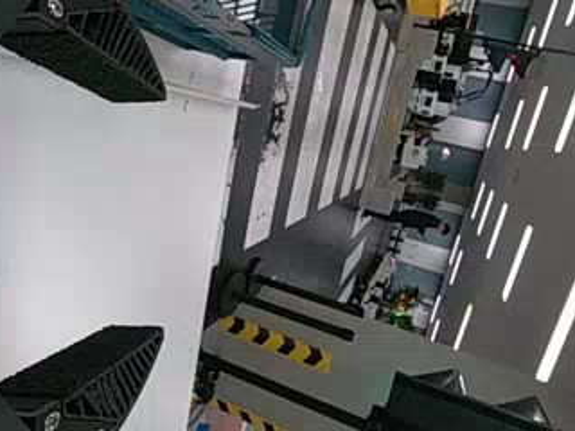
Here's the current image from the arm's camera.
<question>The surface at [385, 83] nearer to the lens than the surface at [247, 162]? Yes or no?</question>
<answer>No.</answer>
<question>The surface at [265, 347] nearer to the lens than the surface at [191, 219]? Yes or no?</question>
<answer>No.</answer>
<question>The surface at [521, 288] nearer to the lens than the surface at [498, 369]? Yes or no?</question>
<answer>No.</answer>
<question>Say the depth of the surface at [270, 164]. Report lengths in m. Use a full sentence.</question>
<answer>In camera coordinates, the surface at [270, 164] has a depth of 2.76m.</answer>
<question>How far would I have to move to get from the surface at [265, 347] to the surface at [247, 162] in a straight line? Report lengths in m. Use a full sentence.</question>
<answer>The real-world distance between the surface at [265, 347] and the surface at [247, 162] is approximately 1.22m.</answer>
